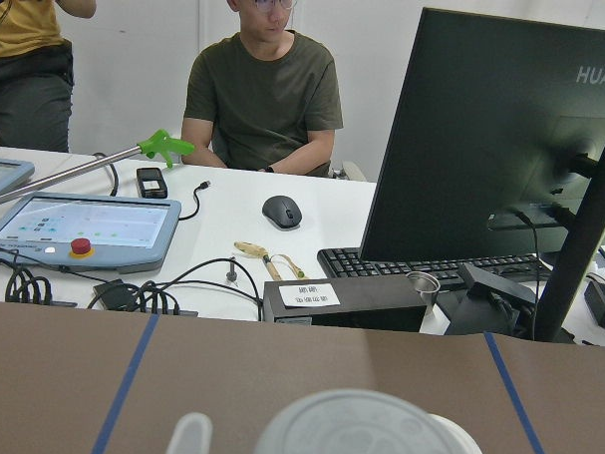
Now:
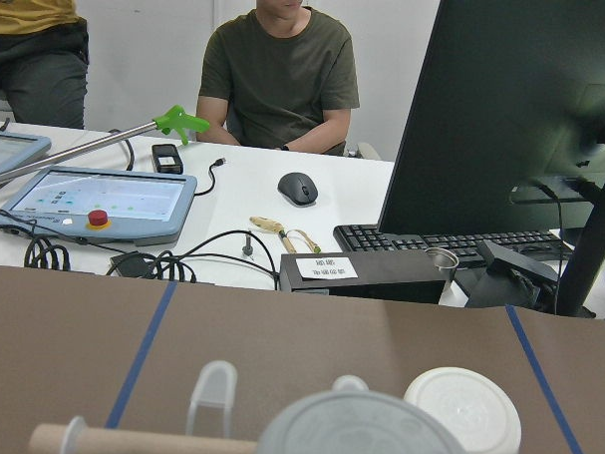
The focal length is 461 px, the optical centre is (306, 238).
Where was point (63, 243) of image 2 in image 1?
[45, 273]
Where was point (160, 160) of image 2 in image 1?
[145, 184]
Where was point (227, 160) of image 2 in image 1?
[212, 183]
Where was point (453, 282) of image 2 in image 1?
[435, 305]
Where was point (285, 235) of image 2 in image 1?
[269, 260]
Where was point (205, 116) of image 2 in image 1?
[190, 138]
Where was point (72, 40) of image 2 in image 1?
[56, 62]
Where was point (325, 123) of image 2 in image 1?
[309, 143]
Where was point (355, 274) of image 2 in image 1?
[337, 301]
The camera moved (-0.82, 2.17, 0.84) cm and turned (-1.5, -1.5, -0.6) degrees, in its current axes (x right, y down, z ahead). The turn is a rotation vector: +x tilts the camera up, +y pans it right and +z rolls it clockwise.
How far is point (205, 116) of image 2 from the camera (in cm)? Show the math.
In image 1: (190, 138)
Lens distortion: small
Without the rotation = (190, 138) rotated by (1.5, 1.5, 0.6) degrees = (203, 125)
Disparity in y = 125 - 116 = 9 px, too small to triangulate
Estimated depth ≈ 139.6 cm
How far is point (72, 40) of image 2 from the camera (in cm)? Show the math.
In image 1: (56, 62)
Lens distortion: small
Without the rotation = (56, 62) rotated by (1.5, 1.5, 0.6) degrees = (71, 48)
Disparity in y = 48 - 40 = 8 px, too small to triangulate
Estimated depth ≈ 141.7 cm
